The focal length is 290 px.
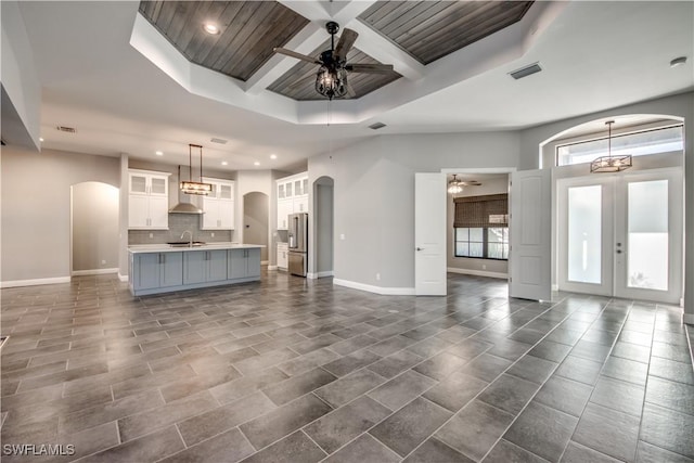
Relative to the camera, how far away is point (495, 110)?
4.52m

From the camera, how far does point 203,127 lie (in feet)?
17.6

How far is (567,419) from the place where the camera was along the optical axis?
2.00 m

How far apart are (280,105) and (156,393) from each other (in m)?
4.40

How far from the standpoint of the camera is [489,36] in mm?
3400

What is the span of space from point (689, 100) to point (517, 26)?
292cm

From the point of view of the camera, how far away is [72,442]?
1.75 meters

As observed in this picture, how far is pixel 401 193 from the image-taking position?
5754 millimetres

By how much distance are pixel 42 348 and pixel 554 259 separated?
826cm

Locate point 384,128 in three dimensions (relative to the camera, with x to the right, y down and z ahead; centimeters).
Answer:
(70, -194, 545)

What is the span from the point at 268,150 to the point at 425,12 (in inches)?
190

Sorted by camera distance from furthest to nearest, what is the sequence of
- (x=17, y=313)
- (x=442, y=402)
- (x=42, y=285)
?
(x=42, y=285) → (x=17, y=313) → (x=442, y=402)

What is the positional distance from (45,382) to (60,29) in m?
3.17

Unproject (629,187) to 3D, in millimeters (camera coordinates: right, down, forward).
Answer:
(5208, -820, 5344)

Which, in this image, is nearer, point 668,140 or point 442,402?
point 442,402

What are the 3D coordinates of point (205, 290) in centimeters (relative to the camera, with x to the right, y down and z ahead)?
(-300, 124, 615)

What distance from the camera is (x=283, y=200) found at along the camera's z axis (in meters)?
8.95

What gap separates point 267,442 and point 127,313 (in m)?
3.89

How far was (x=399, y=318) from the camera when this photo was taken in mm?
4199

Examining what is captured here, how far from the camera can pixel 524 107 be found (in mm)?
4441

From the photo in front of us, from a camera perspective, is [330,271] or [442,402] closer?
[442,402]

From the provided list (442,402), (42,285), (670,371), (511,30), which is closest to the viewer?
(442,402)

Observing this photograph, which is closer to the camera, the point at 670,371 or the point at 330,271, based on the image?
the point at 670,371
